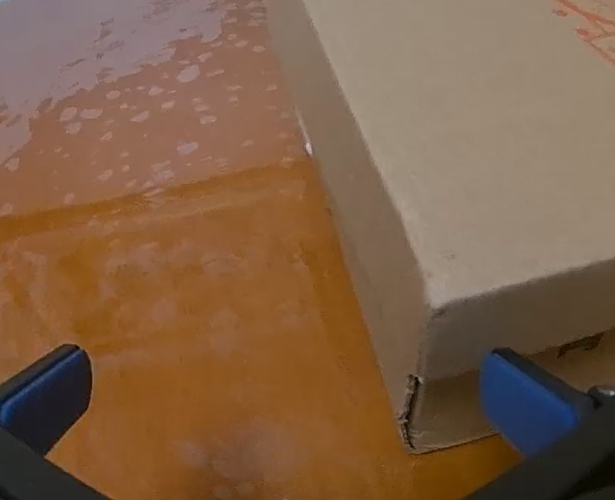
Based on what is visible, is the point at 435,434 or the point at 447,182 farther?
the point at 435,434

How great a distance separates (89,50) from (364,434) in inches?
15.67

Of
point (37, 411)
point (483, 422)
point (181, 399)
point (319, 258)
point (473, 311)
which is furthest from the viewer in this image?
point (319, 258)

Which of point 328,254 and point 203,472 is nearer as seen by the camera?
point 203,472

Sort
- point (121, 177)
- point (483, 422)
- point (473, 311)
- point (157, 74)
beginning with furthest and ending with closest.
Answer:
point (157, 74) > point (121, 177) > point (483, 422) > point (473, 311)

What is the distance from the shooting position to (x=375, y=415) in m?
0.23

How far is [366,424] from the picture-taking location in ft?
0.74

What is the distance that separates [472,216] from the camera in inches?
5.70

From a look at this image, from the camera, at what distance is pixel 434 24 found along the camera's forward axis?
0.21m

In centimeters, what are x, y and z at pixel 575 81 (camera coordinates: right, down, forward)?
(9.0, -5.5, 18.0)

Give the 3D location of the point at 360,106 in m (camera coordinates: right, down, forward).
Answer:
(0.016, -0.044, 0.180)

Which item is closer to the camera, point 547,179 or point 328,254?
point 547,179

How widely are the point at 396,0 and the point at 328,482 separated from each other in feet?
0.62

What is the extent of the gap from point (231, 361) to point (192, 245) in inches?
2.93

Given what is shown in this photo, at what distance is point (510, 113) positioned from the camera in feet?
0.56

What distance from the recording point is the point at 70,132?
0.38m

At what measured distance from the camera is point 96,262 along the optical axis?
0.30m

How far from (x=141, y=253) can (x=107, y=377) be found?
2.91 inches

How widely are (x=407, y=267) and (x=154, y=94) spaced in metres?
0.31

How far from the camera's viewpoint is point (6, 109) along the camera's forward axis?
1.371ft

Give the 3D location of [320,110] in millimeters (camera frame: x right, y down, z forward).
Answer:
(5, -51, 219)

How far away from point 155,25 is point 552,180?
0.43 m

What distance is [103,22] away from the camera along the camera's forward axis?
50.3 cm
